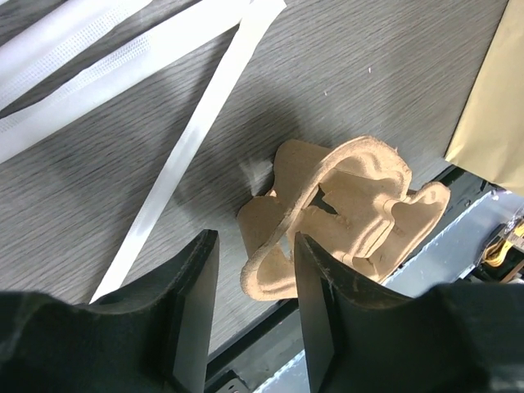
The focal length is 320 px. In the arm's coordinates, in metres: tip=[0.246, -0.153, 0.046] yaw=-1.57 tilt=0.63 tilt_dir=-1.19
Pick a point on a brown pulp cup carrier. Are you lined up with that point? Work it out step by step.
Brown pulp cup carrier: pixel (345, 196)
Spot straight below the gripper: (255, 237)
Error right in the image ~ 0.067 m
Error up in the image ~ -0.008 m, ignoring height (the point only appears above the landing spot because of the viewpoint)
Image right, in the arm's axes = (cos(yaw), sin(yaw)) = (cos(-1.57), sin(-1.57)) = (0.001, -1.000)
Image up, in the arm's axes = (-sin(yaw), cos(yaw)) = (1.000, 0.001)
Move = error right * image right + error up * image up = 0.067 * (0.001, -1.000) + (-0.008) * (1.000, 0.001) = (-0.008, -0.067) m
Goal = tip + move = (0.246, -0.153) + (-0.008, -0.067) = (0.238, -0.220) m
Length of the move = sqrt((-0.008)**2 + (-0.067)**2) = 0.067 m
Lined up (within 0.02 m)? 0.067 >= 0.02, so no
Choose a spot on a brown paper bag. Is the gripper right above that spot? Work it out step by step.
Brown paper bag: pixel (486, 146)
Spot straight below the gripper: (255, 237)
Error right in the image ~ 0.253 m
Error up in the image ~ -0.032 m, ignoring height (the point only appears above the landing spot because of the viewpoint)
Image right, in the arm's axes = (cos(yaw), sin(yaw)) = (cos(-1.57), sin(-1.57)) = (0.001, -1.000)
Image up, in the arm's axes = (-sin(yaw), cos(yaw)) = (1.000, 0.001)
Move = error right * image right + error up * image up = 0.253 * (0.001, -1.000) + (-0.032) * (1.000, 0.001) = (-0.032, -0.253) m
Goal = tip + move = (0.246, -0.153) + (-0.032, -0.253) = (0.214, -0.406) m
Length of the move = sqrt((-0.032)**2 + (-0.253)**2) = 0.255 m
Lined up (within 0.02 m)? 0.255 >= 0.02, so no
